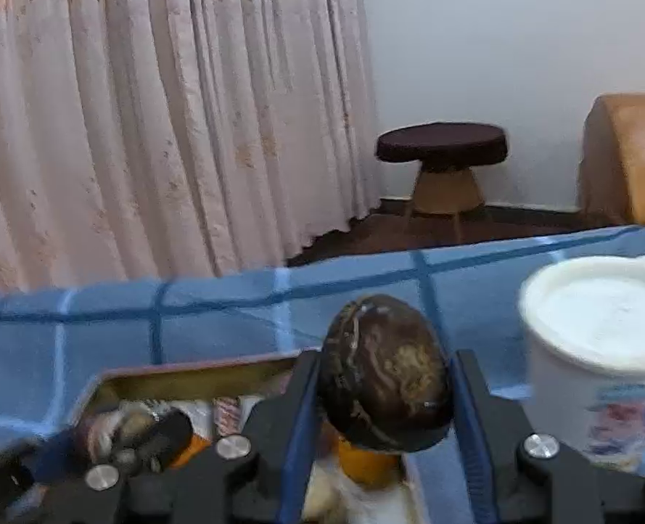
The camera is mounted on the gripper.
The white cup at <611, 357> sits six inches from the camera.
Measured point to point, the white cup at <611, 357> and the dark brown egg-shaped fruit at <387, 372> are four inches apart.
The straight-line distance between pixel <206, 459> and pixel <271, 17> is seventy-nine inches.
